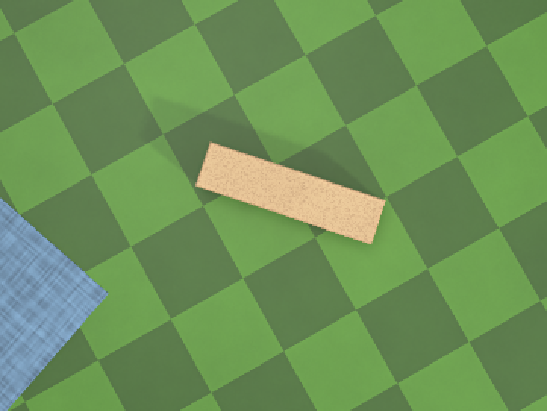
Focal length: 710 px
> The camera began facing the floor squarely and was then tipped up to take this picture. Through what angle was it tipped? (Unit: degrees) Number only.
1
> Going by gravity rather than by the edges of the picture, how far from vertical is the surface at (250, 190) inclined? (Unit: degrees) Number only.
90
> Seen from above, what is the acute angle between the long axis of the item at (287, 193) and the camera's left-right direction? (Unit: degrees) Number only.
18
